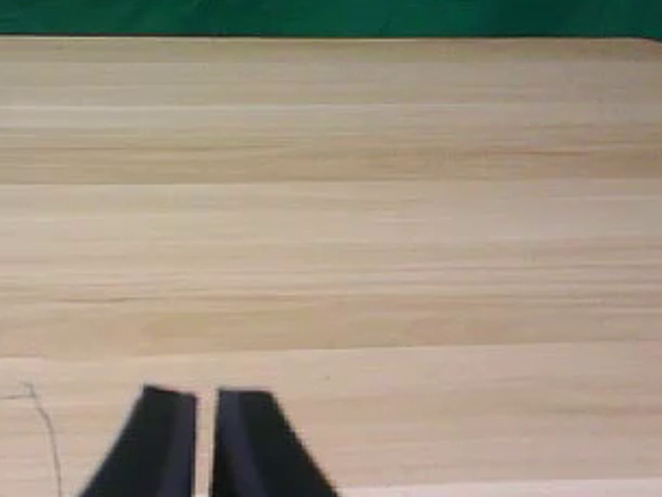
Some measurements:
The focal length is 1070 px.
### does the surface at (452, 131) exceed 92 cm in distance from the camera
No.

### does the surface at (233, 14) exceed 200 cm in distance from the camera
No.

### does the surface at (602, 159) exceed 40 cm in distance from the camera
Yes.

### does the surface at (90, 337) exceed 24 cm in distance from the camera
Yes.

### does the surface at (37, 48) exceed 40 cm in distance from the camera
Yes.

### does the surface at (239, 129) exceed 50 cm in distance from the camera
Yes.

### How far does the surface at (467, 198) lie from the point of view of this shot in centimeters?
60.7

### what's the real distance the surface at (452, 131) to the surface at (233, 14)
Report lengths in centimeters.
38.8

